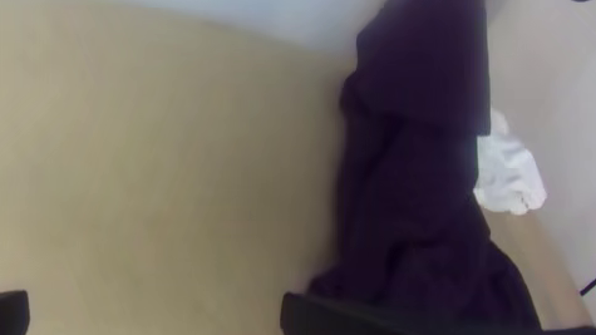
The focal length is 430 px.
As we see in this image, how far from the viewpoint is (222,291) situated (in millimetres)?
239

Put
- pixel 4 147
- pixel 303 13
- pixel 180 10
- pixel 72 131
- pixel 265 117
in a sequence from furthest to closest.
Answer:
pixel 303 13 → pixel 180 10 → pixel 265 117 → pixel 72 131 → pixel 4 147

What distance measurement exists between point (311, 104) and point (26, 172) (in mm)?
334

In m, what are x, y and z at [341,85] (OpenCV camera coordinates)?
(0.064, -0.110, 0.592)

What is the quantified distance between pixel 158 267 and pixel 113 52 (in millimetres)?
225

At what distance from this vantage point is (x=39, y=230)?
0.194 m

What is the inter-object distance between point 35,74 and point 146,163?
0.380 ft

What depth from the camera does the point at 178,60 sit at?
401mm

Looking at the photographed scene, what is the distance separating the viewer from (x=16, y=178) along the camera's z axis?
0.678 ft

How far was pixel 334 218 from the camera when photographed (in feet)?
1.165

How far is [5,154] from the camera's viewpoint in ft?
0.698

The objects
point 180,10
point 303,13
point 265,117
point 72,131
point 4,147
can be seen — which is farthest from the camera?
point 303,13

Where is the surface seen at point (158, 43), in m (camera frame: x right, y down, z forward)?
(-0.134, -0.127, 0.408)

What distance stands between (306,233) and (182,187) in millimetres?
99

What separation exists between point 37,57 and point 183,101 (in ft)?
0.424

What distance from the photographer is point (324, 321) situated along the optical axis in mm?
92

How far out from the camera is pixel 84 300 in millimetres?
184

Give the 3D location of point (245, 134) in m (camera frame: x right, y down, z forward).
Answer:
(-0.045, -0.028, 0.368)

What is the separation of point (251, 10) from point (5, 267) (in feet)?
1.603

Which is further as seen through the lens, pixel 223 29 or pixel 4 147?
pixel 223 29

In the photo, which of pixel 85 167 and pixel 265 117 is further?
pixel 265 117

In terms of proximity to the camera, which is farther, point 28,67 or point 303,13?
point 303,13

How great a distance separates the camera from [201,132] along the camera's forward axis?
335 mm
